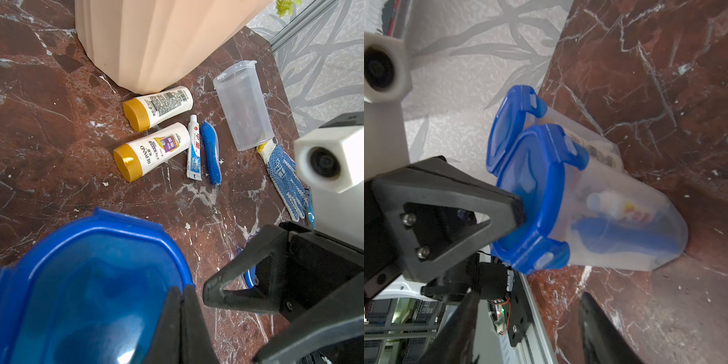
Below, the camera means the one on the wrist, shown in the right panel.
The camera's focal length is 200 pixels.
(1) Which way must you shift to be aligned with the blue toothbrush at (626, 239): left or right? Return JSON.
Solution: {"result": "right"}
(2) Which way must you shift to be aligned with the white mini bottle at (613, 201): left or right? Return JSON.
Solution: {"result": "right"}
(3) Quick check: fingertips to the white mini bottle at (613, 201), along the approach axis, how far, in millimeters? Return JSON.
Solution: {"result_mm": 47}
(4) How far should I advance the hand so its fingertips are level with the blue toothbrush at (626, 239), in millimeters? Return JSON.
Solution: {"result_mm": 44}
